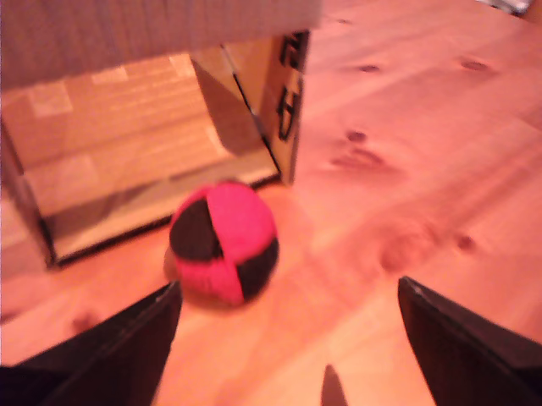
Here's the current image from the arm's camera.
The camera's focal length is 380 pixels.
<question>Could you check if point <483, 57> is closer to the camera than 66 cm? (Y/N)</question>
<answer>Y</answer>
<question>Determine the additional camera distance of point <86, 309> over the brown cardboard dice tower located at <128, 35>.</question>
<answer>5.1 cm</answer>
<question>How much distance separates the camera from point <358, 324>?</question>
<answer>18.9 cm</answer>
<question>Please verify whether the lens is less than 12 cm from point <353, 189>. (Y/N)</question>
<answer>N</answer>
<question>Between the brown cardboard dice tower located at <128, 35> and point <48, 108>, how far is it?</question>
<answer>9.7 cm</answer>
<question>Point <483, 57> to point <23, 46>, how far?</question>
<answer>39.9 cm</answer>
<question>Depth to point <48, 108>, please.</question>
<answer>20.5 cm</answer>
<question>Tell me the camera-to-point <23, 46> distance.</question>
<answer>12.2 cm</answer>
